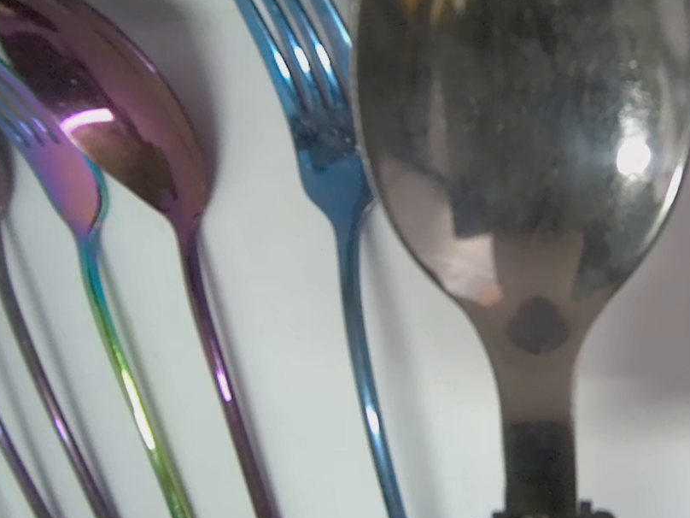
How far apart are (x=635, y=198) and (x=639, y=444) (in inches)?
2.29

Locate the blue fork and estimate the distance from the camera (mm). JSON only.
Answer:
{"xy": [336, 170], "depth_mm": 122}

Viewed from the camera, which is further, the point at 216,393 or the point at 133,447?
the point at 133,447

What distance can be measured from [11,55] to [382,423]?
0.356ft

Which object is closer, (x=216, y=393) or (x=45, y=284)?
(x=216, y=393)

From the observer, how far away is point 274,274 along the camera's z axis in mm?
153

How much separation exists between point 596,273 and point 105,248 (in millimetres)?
146

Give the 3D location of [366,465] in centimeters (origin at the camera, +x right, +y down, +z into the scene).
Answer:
(0.8, 5.0, 15.9)

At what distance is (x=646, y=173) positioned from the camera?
77 mm

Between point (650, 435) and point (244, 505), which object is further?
point (244, 505)

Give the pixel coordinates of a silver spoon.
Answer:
(529,63)

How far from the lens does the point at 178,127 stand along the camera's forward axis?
144 millimetres

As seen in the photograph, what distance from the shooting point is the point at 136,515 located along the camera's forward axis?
0.23 meters

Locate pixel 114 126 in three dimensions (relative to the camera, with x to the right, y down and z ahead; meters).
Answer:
(-0.047, -0.027, 0.143)

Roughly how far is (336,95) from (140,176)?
5.5 cm

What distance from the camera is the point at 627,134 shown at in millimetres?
77

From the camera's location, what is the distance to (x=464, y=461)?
13.9 cm

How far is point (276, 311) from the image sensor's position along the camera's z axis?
0.516 feet

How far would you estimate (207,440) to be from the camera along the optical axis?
194 millimetres
